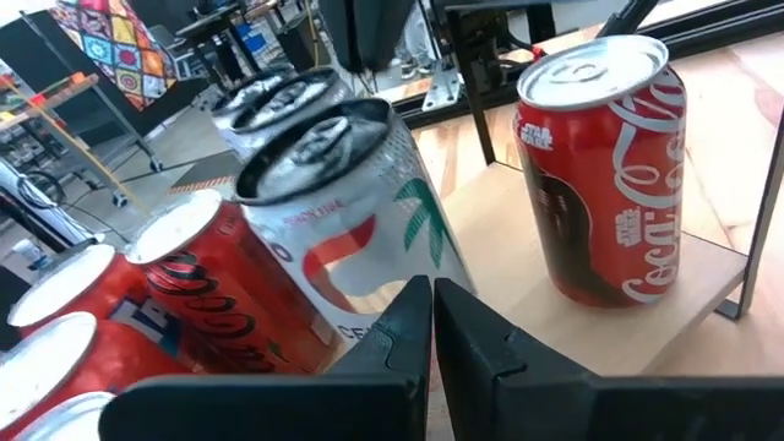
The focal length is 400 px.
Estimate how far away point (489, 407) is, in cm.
6.2
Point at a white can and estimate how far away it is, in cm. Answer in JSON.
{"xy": [336, 195], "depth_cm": 11.3}
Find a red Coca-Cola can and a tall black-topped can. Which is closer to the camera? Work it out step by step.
Red Coca-Cola can: at (600, 121), depth ≈ 14.2 cm
Tall black-topped can: at (309, 92), depth ≈ 16.8 cm
Compare the depths: 14.2 < 16.8
Closer to the camera: red Coca-Cola can
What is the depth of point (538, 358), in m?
0.062
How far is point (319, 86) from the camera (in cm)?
17.0
